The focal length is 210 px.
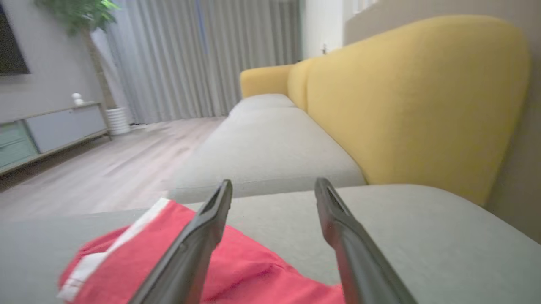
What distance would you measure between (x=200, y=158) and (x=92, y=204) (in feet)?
3.184

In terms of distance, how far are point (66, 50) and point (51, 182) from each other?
1.886 meters

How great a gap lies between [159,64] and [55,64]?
1277mm

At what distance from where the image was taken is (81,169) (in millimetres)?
1721

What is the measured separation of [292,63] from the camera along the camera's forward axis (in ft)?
10.569

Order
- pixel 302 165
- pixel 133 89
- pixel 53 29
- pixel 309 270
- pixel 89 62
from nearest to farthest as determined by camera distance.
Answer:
pixel 309 270, pixel 302 165, pixel 53 29, pixel 89 62, pixel 133 89

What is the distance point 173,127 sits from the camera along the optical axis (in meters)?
2.958

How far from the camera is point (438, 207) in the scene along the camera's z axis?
340mm

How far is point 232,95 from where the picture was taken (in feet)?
11.127

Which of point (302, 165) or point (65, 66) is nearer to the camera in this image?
point (302, 165)

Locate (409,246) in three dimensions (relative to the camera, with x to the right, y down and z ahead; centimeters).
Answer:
(17.8, 10.0, 26.4)

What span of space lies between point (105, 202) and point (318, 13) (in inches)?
94.90

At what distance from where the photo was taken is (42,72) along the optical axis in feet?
6.761

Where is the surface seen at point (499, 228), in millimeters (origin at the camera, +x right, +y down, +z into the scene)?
(327, 86, 283)

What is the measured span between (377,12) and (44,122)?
8.800 feet

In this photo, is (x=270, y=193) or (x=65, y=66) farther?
(x=65, y=66)

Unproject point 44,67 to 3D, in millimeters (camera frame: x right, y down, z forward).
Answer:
(-2424, -1087, 2089)

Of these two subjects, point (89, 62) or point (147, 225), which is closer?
point (147, 225)

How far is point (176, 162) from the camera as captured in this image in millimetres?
1674

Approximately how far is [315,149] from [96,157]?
2.276 meters

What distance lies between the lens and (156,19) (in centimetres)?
294.6

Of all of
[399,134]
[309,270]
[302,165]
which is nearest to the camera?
[309,270]

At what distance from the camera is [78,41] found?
2546 millimetres
